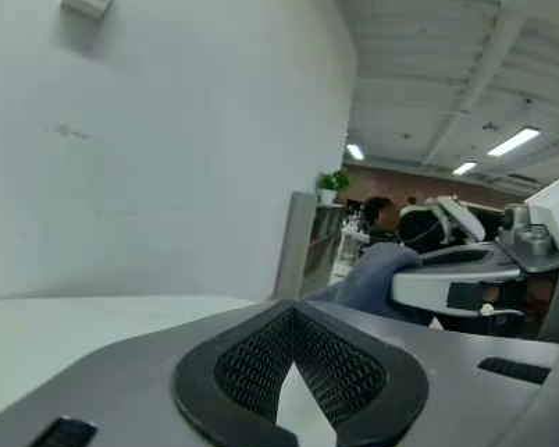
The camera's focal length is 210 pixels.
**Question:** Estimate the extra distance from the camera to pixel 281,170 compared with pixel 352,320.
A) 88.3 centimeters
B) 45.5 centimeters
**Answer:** A

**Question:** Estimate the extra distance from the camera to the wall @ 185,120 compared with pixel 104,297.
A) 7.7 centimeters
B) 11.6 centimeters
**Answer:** B

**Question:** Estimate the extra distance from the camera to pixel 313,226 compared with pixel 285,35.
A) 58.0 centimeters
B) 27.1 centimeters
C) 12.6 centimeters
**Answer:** A

